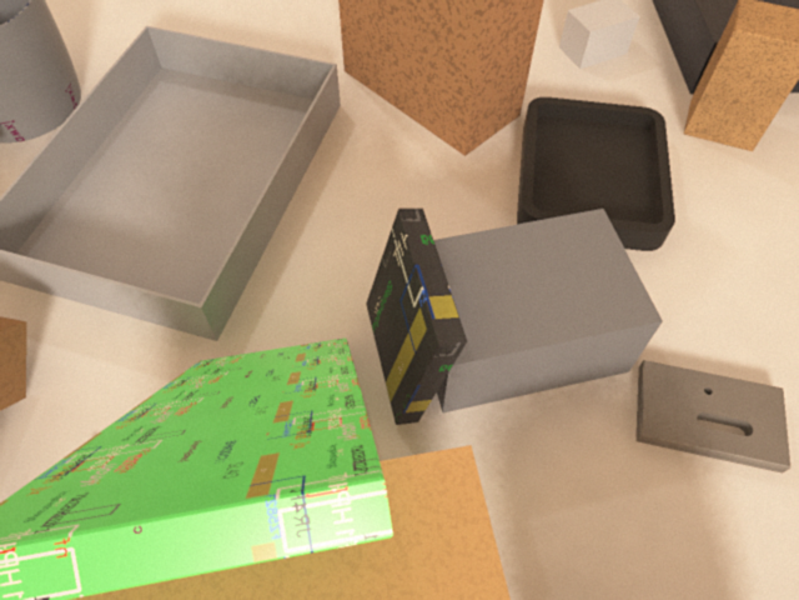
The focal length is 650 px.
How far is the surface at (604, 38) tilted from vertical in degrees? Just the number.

0

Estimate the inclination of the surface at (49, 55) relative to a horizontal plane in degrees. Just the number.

88

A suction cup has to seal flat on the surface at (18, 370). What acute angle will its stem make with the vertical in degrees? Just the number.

90

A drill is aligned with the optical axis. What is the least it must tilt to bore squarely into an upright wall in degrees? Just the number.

57

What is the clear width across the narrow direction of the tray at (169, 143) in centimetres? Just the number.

13.2

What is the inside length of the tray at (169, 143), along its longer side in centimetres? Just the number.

18.9

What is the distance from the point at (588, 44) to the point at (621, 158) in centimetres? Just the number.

9.7

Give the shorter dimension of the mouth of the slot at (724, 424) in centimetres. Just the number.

0.8

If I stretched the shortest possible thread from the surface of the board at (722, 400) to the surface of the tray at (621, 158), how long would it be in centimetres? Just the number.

7.6

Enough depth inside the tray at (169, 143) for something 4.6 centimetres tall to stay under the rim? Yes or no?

No.

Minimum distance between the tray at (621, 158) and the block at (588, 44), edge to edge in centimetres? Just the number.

5.5

